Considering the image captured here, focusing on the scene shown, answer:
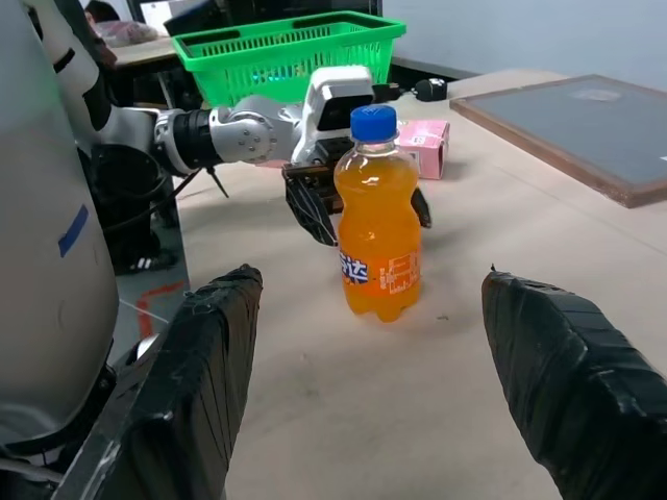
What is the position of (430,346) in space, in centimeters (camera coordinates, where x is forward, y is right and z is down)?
(27.8, 7.0, 6.5)

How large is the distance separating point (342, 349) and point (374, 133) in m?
0.145

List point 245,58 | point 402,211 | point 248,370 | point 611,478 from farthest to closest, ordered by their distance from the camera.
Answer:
point 245,58, point 402,211, point 248,370, point 611,478

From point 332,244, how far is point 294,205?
1.69 inches

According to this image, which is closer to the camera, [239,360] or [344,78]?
[239,360]

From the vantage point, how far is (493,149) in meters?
0.527

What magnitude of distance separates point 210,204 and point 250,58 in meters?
0.299

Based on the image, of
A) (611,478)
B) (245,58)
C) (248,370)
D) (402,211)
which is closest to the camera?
(611,478)

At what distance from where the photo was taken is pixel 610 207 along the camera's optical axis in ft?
1.276

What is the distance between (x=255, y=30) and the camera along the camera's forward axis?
2.681 feet

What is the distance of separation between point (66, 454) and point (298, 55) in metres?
0.629

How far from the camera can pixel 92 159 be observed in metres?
0.378

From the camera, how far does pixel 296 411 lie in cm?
25.0

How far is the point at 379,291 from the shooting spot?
294 millimetres

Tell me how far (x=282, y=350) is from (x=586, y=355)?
24.4 cm

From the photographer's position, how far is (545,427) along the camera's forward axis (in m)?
0.072

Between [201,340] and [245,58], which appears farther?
[245,58]

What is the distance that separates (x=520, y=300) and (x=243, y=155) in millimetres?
374

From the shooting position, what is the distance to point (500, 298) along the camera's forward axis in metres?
0.092

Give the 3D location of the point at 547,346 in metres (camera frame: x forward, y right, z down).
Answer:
(0.072, 0.039, 0.017)

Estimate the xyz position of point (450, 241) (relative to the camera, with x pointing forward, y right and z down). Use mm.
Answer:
(372, 111, -8)

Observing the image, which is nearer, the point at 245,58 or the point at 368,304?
the point at 368,304

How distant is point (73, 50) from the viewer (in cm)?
34.6
